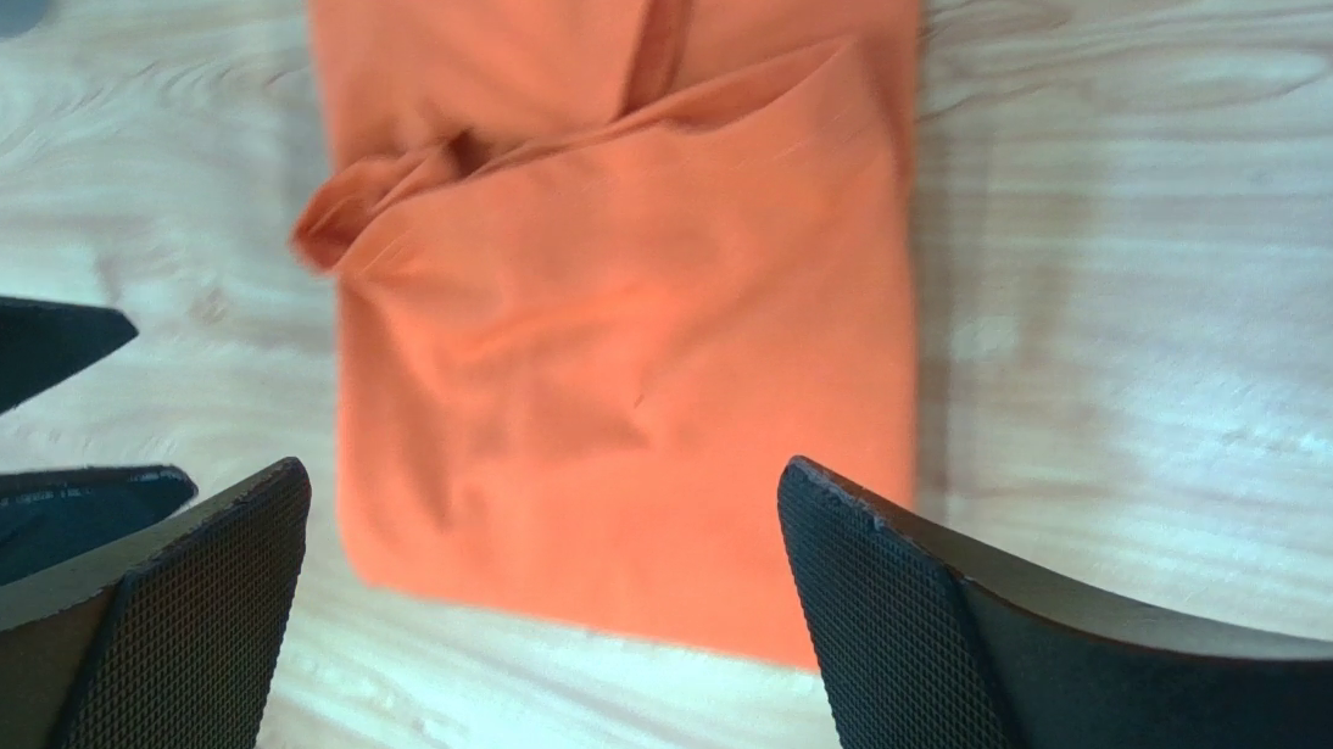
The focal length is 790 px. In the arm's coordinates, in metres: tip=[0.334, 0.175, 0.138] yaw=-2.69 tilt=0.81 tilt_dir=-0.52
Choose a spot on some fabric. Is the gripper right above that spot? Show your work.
Fabric: at (602, 228)
Spot straight below the gripper: (730, 354)
Gap right in the image ≈ -0.039 m
Gap up in the image ≈ 0.037 m
Image right, in the arm's axes = (cos(yaw), sin(yaw)) = (cos(-2.69), sin(-2.69)) = (-0.900, -0.436)
Image up, in the arm's axes = (-sin(yaw), cos(yaw)) = (0.436, -0.900)
Move = gap right × image right + gap up × image up = -0.039 × (-0.900, -0.436) + 0.037 × (0.436, -0.900) = (0.051, -0.016) m
Goal = tip + move = (0.334, 0.175) + (0.051, -0.016) = (0.385, 0.159) m
Length of the move = √(0.051² + (-0.016)²) = 0.053 m
Lined up (within 0.02 m)? 0.053 ≥ 0.02, so no
